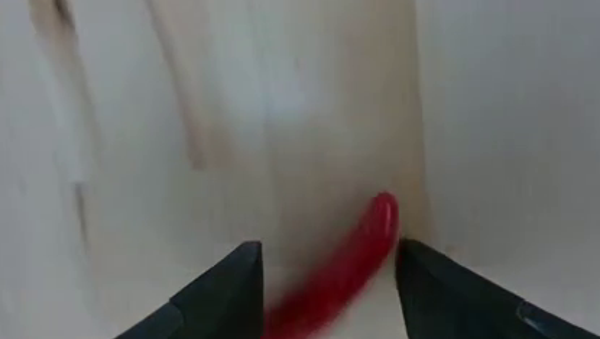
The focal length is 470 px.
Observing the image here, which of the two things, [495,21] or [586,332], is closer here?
[586,332]

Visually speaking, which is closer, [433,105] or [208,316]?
[208,316]

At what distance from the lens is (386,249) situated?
0.106 meters

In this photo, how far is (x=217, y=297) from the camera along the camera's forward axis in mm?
75

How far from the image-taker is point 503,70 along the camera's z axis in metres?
0.095

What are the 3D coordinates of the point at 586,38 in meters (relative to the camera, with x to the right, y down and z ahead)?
(0.055, -0.025, 0.092)

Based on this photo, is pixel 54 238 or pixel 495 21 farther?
pixel 54 238

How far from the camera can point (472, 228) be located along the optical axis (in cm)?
10.3

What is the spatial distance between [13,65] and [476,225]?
0.373 feet

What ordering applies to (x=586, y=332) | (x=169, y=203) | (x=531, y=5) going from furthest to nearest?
(x=169, y=203) → (x=531, y=5) → (x=586, y=332)

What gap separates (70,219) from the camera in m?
0.118

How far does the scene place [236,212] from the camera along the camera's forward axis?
0.362 feet

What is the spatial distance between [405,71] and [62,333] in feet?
0.370

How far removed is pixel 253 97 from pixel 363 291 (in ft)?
0.169

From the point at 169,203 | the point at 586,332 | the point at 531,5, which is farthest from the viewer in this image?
the point at 169,203

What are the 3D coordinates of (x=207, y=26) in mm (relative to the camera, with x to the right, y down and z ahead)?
(-20, -31, 102)

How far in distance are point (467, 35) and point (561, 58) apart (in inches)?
0.73

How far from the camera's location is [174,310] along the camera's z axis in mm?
71

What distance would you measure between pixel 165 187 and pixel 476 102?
72 mm

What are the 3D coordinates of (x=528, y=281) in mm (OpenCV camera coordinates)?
(50, 25, 104)

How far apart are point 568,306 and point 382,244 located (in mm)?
43

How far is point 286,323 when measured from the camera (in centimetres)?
11.3

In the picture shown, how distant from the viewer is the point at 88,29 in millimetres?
106
